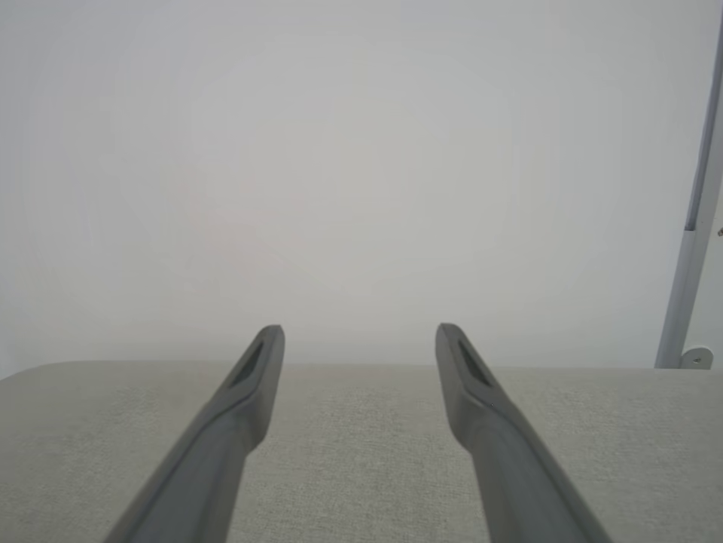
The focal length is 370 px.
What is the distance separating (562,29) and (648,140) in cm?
16.7

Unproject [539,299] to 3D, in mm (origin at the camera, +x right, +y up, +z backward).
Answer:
(253, -41, -537)

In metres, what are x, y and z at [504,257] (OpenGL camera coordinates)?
(0.198, 0.019, -0.523)

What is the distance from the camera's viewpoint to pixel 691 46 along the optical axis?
16.04 inches

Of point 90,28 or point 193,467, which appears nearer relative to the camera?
point 193,467

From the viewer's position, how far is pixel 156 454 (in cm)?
33.2

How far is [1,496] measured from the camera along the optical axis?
0.308 meters

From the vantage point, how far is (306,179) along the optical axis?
0.524m

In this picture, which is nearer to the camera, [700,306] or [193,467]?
[193,467]

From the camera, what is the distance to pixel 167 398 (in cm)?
42.1

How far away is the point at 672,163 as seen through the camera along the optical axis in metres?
0.451

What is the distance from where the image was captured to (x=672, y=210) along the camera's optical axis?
470mm

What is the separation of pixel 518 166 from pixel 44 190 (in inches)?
29.33

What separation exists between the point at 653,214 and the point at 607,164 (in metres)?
0.091

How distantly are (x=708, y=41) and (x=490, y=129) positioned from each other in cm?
25.0

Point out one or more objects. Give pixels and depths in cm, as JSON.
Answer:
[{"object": "grey metal post", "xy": [699, 211], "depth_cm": 49.3}]

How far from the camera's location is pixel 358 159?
50.4cm

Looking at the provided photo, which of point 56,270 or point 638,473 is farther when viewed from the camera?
point 56,270
